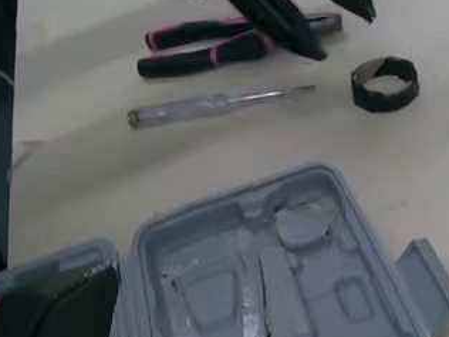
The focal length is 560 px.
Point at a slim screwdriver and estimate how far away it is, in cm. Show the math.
Pixel: (218, 100)
Edge pixels: (127, 120), (314, 87)
Span in pixels = √((314 − 127)² + (120 − 87)²) = 190 px
Actual span ≈ 14.3 cm
Distance = focal length × actual span / span in pixels = 560 × 14.3 / 190 = 42.1 cm
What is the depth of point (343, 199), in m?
0.332
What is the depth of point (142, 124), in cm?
42.8
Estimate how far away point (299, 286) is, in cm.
30.7
